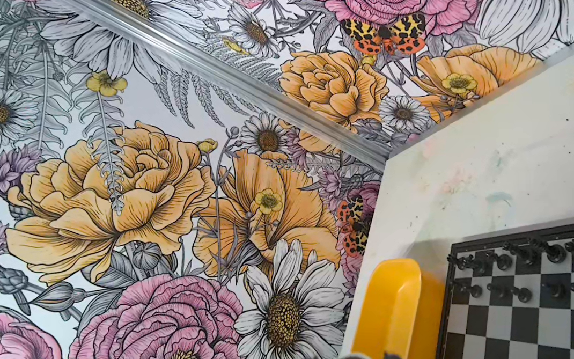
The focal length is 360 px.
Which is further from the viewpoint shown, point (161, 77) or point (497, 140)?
point (161, 77)

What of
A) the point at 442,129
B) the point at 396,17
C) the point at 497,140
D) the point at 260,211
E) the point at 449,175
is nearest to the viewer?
the point at 497,140

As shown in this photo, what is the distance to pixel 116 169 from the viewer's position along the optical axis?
2.685ft

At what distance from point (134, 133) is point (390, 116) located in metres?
0.57

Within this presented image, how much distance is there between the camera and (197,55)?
35.50 inches

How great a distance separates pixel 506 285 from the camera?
1.339ft

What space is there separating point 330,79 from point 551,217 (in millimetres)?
531

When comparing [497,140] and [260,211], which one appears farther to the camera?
[260,211]

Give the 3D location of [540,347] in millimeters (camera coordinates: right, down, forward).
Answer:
(267, 167, 342)

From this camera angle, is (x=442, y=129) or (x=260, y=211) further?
(x=260, y=211)

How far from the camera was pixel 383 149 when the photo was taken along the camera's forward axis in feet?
3.19

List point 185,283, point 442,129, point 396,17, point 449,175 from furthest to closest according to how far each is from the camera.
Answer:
point 185,283, point 442,129, point 449,175, point 396,17

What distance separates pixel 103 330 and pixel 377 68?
0.71m

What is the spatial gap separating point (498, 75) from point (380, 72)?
229 mm

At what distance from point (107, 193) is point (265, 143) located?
0.34 m

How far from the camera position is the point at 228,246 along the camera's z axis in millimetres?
845

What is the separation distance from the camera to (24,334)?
0.72 m

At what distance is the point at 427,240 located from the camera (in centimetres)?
63.1

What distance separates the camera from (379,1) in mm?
574

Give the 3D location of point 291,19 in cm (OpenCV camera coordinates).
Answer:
(1.4, -28.8, 69.4)

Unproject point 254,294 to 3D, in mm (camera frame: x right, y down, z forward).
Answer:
(-63, 241, 837)

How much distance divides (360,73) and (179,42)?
1.436 feet

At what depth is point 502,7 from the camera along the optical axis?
489 millimetres
